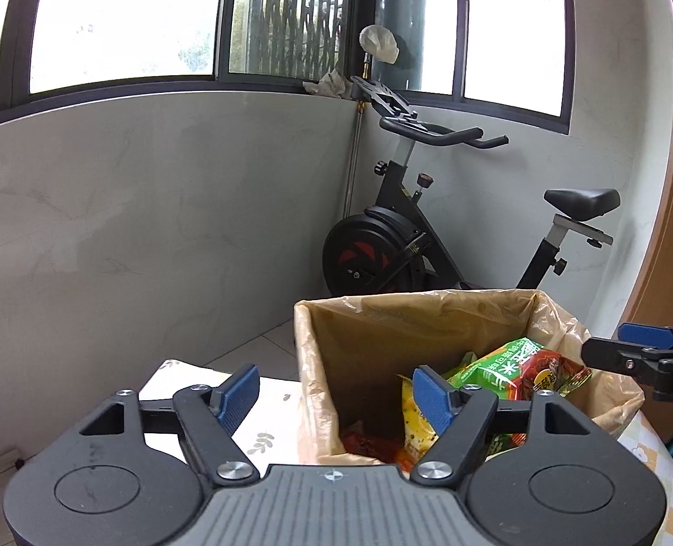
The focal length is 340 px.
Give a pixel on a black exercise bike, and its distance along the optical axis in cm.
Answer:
(432, 237), 121.0 cm

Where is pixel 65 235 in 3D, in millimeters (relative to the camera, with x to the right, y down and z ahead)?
(-734, -118, 713)

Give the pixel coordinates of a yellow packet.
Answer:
(416, 419)

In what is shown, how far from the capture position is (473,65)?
129.5 centimetres

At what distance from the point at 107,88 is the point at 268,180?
0.71m

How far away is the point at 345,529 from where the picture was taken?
4.4 cm

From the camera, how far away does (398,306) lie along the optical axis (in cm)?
34.8

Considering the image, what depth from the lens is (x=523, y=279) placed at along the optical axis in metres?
1.02

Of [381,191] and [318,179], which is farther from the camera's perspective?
[318,179]

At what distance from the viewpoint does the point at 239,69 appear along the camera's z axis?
118.7 centimetres

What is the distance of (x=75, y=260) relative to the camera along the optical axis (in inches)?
29.68

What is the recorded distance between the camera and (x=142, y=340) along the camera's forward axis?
3.262 feet

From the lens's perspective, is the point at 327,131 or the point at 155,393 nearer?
the point at 155,393

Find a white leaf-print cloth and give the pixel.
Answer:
(260, 414)

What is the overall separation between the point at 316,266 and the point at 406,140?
771 millimetres

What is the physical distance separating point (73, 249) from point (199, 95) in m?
0.60

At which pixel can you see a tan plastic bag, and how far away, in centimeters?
[432, 314], 35.8 centimeters

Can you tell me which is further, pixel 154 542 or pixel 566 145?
pixel 566 145

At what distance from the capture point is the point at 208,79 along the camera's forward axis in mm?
1076

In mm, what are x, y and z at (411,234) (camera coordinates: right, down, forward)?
(278, -144, 1252)

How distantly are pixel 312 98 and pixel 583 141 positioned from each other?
3.577ft
